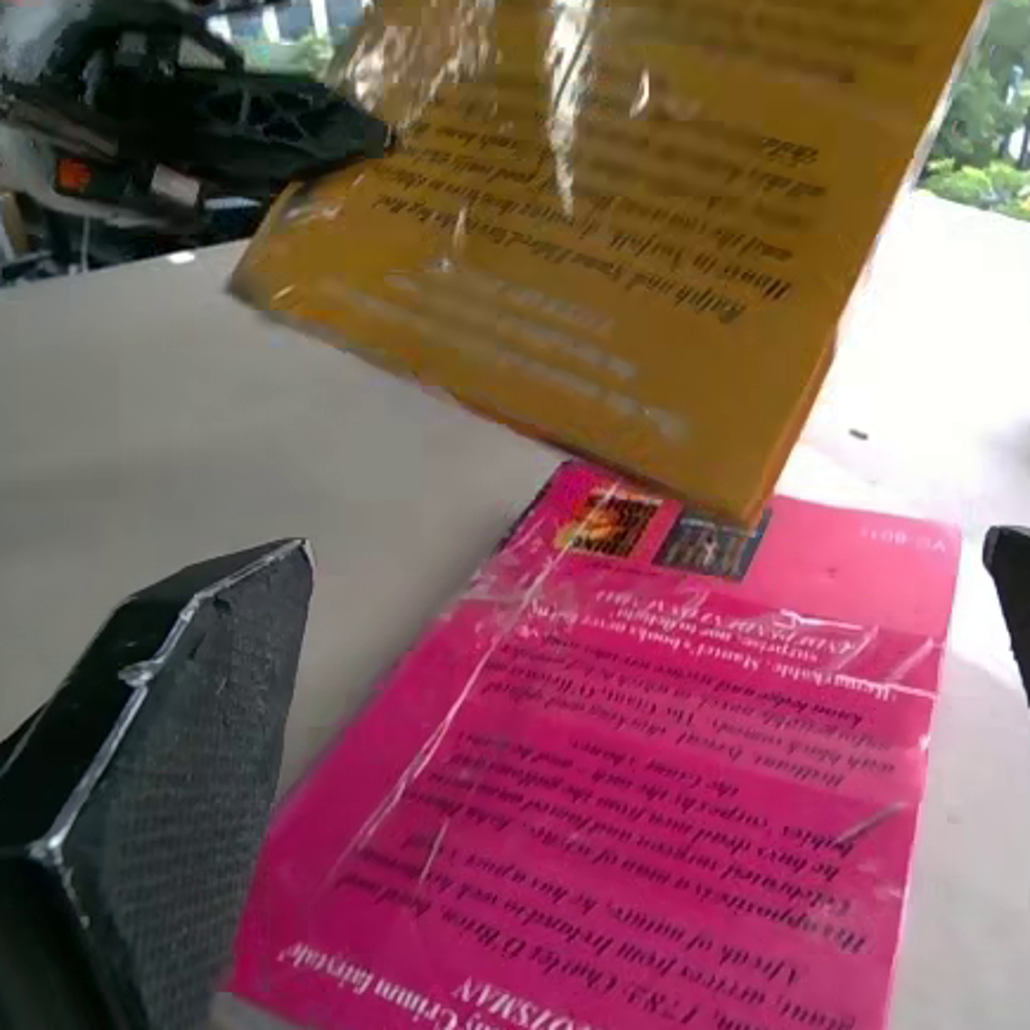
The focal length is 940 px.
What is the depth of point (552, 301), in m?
0.220
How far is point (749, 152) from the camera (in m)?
0.209
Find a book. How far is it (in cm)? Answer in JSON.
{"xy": [623, 806], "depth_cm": 23.1}
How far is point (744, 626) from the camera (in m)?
0.290
